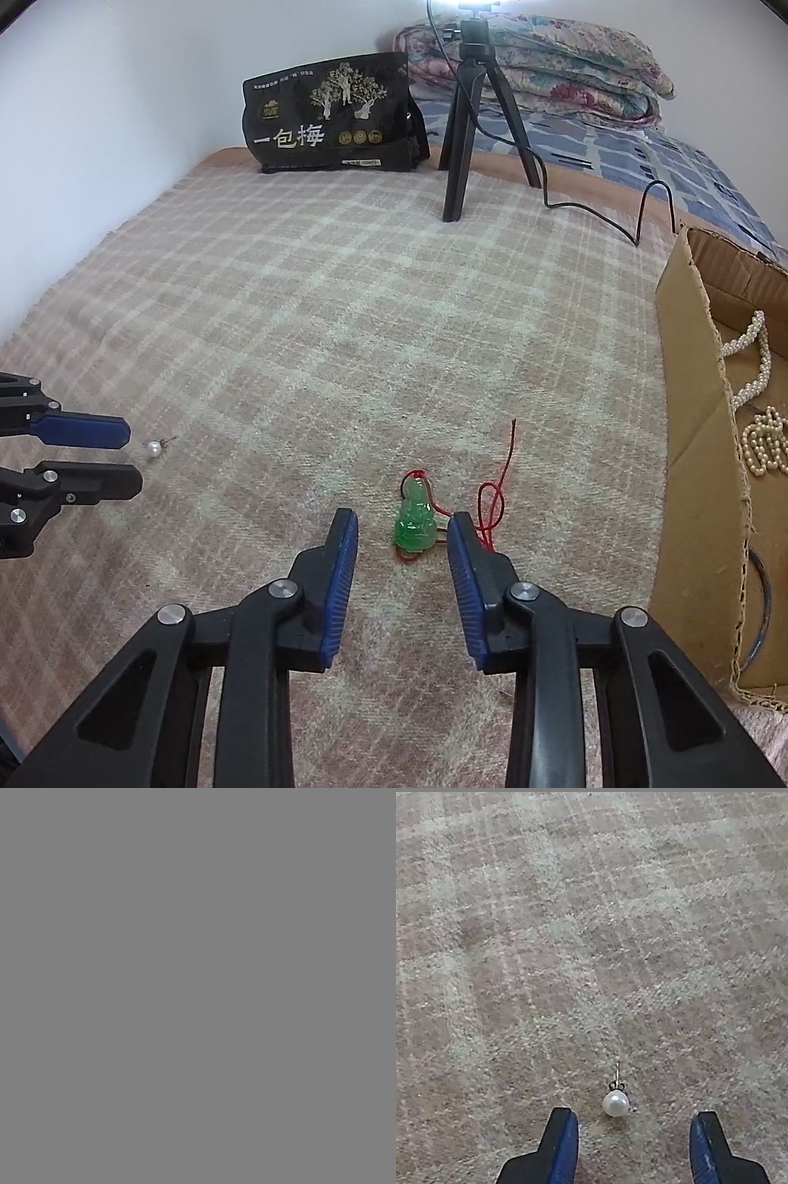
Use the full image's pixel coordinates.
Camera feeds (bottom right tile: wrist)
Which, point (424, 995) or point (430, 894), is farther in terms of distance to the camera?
point (430, 894)

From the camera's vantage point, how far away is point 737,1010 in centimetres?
15.7

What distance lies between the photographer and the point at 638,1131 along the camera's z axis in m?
0.136

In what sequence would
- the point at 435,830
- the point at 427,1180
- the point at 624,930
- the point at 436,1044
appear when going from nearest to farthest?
the point at 427,1180, the point at 436,1044, the point at 624,930, the point at 435,830

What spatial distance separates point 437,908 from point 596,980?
0.243 feet

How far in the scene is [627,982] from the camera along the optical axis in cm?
16.1

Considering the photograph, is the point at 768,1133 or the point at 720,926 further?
the point at 720,926

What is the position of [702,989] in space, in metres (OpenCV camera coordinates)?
(0.041, 0.000, 0.161)

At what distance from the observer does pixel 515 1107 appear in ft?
0.452

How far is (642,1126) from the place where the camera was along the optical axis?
0.137 meters

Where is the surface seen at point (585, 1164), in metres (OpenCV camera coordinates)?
(-0.003, 0.055, 0.130)

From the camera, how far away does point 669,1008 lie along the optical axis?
6.17 inches

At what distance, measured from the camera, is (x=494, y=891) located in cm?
17.9

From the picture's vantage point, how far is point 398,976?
0.519ft

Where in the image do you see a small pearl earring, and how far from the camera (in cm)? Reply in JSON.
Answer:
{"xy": [616, 1103], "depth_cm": 13.6}

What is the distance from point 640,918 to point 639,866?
29 mm

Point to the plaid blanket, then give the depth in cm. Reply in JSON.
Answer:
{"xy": [485, 882], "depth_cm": 18.1}

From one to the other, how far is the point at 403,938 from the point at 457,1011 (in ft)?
0.138

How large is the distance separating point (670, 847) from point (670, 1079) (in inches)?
4.35
